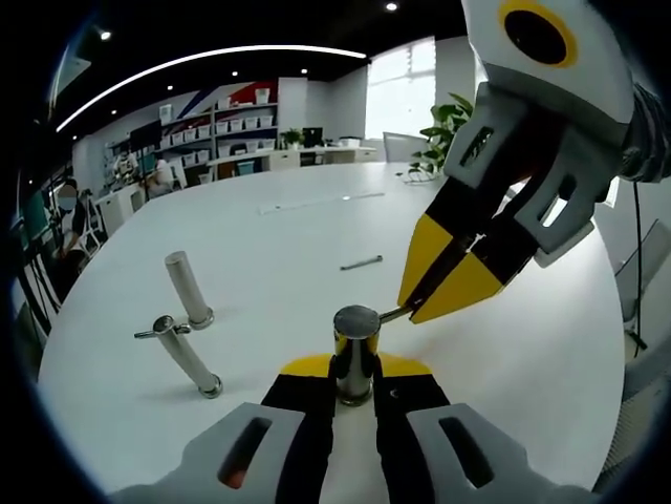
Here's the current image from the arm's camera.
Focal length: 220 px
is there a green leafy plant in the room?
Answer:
yes, there's a green leafy plant in the background.
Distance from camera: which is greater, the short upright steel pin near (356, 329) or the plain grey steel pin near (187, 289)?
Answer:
the plain grey steel pin
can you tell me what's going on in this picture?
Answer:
two grippers with yellow tips are working on a shiny metal cylinder over a white table, with more metal pieces nearby and an office-like room with shelves behind.
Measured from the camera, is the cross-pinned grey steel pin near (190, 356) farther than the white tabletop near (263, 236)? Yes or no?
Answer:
no
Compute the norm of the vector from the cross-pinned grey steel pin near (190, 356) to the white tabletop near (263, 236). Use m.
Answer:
0.237 m
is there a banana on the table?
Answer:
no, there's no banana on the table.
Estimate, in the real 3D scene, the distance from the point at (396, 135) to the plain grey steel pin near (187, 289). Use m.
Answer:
1.444 m
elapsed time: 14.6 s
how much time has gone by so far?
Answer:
14.6 seconds have gone by.
